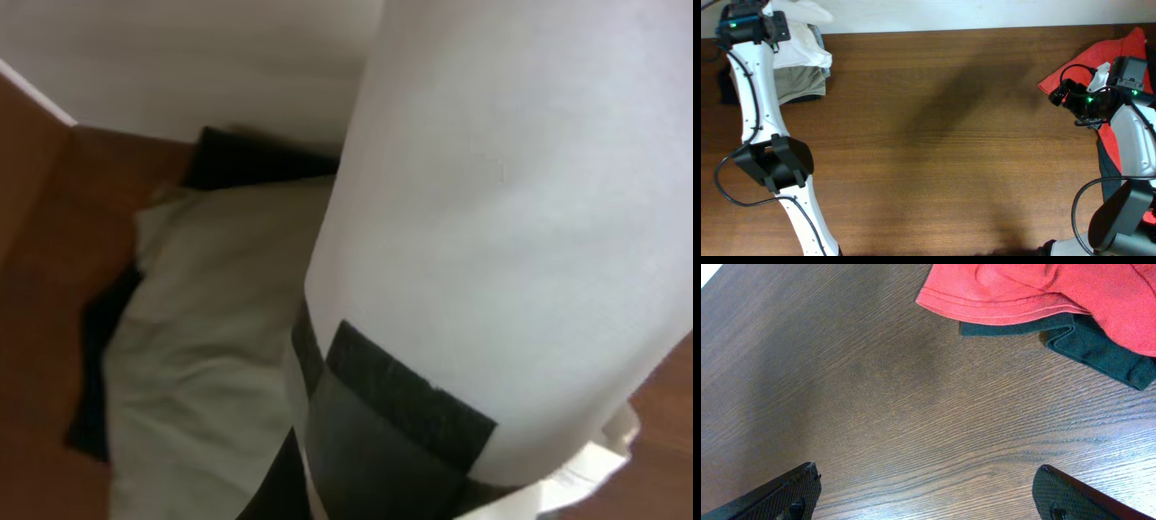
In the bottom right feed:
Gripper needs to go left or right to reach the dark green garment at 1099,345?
The dark green garment at 1099,345? right.
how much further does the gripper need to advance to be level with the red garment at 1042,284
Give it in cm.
About 13.5 cm.
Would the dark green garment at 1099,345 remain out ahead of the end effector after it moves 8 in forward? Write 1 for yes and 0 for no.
0
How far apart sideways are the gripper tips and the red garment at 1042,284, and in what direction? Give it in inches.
Best guess: 3.7 in right.
